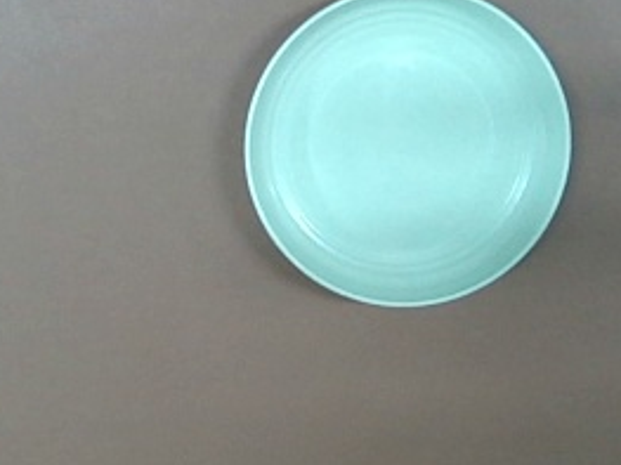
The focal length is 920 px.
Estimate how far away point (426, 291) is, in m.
0.534
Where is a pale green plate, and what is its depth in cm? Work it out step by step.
Position in the image: (409, 119)
Opposite edges: (246, 145), (570, 145)
Size in the image = 570 - 246 = 324 px
Actual size ≈ 18.4 cm
Distance from the camera = focal length * actual size / size in the image = 920 * 18.4 / 324 = 52.2 cm
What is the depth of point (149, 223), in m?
0.555
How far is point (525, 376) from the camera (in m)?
0.554
